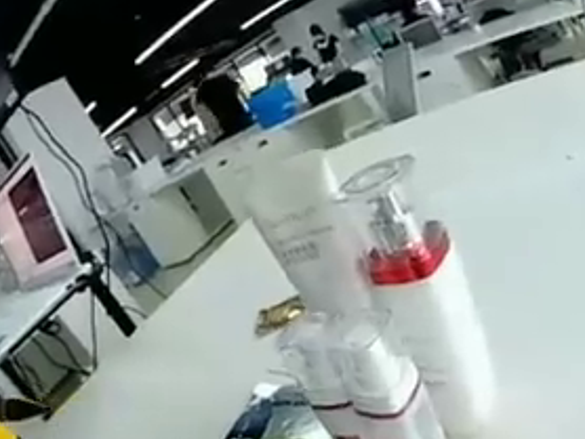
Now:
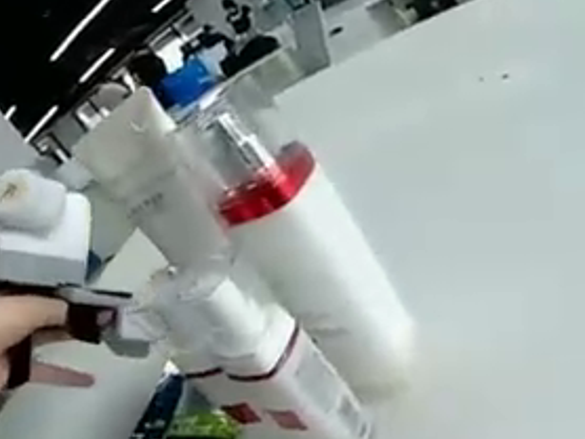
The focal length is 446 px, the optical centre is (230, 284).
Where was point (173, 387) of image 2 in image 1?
[263, 410]
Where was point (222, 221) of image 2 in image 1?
[367, 279]
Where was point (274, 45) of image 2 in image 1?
[361, 81]
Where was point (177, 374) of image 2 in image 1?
[273, 400]
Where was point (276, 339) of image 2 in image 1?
[405, 387]
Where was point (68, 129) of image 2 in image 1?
[143, 131]
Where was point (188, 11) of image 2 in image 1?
[275, 32]
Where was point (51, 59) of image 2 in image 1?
[136, 62]
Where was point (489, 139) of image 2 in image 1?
[573, 220]
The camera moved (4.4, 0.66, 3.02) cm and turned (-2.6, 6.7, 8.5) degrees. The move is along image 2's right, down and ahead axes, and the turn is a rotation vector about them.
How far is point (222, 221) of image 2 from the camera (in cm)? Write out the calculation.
In image 1: (367, 279)
Lens distortion: small
Without the rotation = (367, 279) rotated by (2.6, -6.7, -8.5) degrees = (308, 243)
Shift in x = 308 − 222 = 86 px
Pixels from centre = 308 − 230 = 78 px
Depth = (focal length × move right − pixels from centre × move ahead) / shift = (446 × 4.4 − 78 × 3.02) / 86 = (1962.4 − 235.56) / 86 = 1726.84 / 86 = 20.1 cm
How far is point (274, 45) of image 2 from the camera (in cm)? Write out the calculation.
In image 1: (361, 81)
Lens distortion: too large to triangulate
Estimated depth ≈ 234.6 cm
